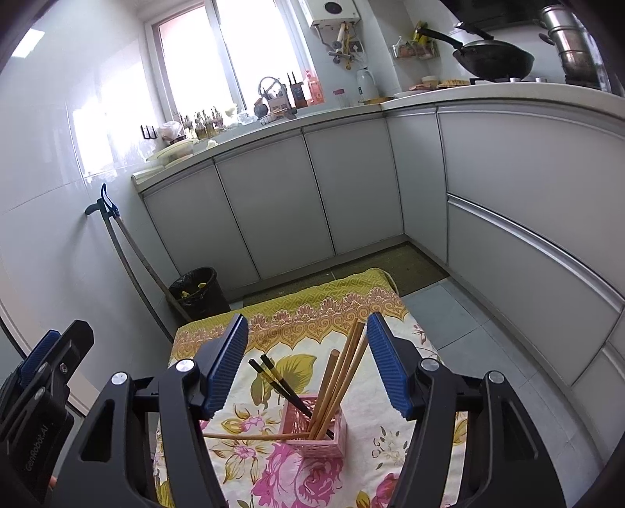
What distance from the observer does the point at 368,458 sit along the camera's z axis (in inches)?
9.97

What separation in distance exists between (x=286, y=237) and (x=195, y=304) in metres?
0.522

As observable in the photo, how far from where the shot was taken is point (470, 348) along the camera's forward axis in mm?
632

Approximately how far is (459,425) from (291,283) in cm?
105.0

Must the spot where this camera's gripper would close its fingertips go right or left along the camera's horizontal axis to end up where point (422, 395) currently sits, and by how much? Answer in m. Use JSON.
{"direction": "right", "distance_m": 0.037}

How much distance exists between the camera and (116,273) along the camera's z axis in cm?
64.0

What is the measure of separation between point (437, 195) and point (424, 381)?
0.918 metres

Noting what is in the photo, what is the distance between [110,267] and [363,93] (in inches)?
63.36

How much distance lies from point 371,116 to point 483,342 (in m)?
1.029

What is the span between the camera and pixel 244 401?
39.4cm

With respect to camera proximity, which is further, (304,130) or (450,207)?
(304,130)

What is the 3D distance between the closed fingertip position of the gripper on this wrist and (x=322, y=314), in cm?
43.9

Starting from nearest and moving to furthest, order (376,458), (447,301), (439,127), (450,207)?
(376,458), (439,127), (450,207), (447,301)

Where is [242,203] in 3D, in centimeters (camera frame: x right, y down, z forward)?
(-29.1, -24.3, 102.1)

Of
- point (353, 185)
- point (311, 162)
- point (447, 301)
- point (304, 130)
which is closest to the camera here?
point (447, 301)

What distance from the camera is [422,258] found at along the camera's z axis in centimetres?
113.8

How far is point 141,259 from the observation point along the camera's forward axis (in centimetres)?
62.6

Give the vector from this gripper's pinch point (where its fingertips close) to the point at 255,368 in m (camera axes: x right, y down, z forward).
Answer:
(-0.070, 0.107, 0.156)

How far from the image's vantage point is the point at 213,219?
102.7cm

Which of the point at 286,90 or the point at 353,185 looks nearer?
the point at 353,185

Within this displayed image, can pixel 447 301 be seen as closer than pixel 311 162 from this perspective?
Yes

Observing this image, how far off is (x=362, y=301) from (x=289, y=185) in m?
0.669

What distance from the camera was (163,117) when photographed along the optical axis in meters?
1.260

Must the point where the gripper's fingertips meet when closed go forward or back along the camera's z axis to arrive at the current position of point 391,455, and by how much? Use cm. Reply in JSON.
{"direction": "forward", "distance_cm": 11.7}

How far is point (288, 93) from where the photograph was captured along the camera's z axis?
127.3 cm

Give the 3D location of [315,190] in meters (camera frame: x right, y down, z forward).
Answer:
(0.032, -0.303, 1.055)

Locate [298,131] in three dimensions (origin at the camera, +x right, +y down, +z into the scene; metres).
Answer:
(-0.041, -0.538, 0.921)
